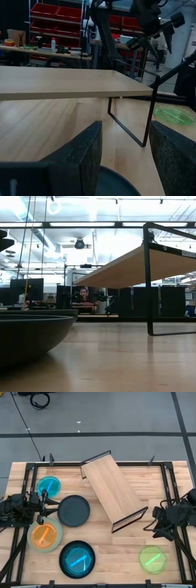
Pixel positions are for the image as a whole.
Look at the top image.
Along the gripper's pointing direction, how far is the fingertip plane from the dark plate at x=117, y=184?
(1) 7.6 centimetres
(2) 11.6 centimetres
(2) 11.6 centimetres
